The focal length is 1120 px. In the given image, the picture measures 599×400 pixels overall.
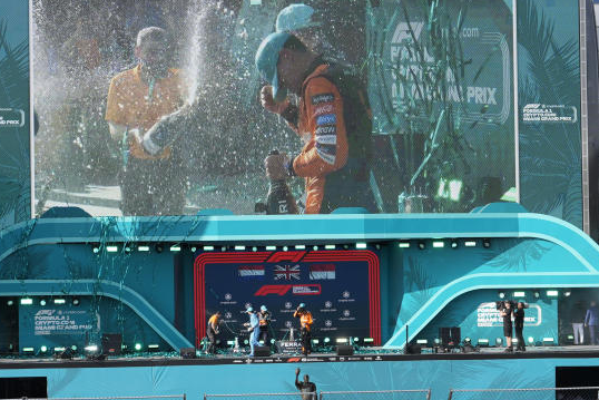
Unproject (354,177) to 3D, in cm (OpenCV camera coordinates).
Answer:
(176, -71, 3574)

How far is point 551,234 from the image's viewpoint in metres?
34.4

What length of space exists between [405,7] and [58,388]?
16.5 meters

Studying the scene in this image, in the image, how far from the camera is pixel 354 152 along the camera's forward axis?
3578 centimetres

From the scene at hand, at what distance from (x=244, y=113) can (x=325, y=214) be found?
4.21m

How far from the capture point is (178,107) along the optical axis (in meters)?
35.6

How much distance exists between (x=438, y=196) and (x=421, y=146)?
5.57ft

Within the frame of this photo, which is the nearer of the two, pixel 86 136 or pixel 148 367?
pixel 148 367

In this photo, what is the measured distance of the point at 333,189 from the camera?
35.6m

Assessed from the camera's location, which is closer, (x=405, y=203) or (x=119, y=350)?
(x=119, y=350)

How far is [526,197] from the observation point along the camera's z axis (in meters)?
36.4

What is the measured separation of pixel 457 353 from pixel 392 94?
10082mm

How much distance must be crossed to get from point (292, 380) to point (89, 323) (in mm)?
7318

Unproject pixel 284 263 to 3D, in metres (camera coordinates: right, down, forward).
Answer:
(-0.46, 1.95, 34.17)

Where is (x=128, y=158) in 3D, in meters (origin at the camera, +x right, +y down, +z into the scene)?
(-5.43, -1.31, 35.40)

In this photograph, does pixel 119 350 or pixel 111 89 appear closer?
pixel 119 350

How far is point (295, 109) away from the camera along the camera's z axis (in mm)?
35845

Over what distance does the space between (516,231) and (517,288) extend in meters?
1.95

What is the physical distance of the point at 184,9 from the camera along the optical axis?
117 ft

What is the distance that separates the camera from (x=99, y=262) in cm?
3390

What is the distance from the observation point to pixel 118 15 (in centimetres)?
3560
